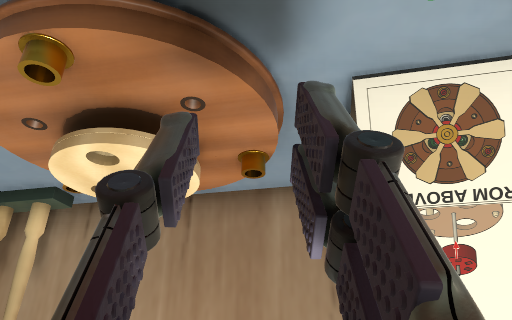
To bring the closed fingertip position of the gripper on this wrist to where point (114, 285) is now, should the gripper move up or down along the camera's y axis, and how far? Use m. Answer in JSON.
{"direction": "down", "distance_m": 0.026}

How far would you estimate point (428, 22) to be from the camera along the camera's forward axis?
0.715 ft

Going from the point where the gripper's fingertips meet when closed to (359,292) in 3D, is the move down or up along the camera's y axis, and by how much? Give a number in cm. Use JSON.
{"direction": "down", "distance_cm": 3.2}

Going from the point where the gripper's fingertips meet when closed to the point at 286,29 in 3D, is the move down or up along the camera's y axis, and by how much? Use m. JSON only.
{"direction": "up", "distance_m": 0.079}

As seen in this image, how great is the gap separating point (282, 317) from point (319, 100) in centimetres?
33.7

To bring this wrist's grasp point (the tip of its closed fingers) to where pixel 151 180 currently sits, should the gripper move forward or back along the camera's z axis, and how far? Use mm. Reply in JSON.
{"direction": "back", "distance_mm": 33}

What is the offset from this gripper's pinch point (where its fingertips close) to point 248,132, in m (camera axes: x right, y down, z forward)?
(-0.002, -0.020, 0.151)

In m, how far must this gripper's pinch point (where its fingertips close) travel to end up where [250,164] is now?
0.174

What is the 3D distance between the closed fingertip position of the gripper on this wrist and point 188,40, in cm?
10.6

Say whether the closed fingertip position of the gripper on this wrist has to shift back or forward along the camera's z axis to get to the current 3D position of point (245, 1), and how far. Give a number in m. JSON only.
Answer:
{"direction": "forward", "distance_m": 0.074}

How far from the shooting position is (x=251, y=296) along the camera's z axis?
0.411m

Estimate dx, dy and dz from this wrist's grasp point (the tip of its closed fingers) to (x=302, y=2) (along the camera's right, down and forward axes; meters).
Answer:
(0.030, -0.088, 0.075)

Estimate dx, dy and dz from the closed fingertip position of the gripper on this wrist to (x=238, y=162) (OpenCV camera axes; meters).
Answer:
(-0.012, 0.004, 0.197)

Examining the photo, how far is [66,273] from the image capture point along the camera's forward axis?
0.471 m

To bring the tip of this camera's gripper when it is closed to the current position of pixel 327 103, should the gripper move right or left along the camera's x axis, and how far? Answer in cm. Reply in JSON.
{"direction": "right", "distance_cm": 2.6}

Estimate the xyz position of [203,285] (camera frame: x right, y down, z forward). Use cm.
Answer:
(-6.2, 14.9, 42.7)

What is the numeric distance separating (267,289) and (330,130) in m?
0.349

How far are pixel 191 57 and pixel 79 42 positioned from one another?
60 mm

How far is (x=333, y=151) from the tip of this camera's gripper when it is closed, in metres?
0.042

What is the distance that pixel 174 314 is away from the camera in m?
0.419
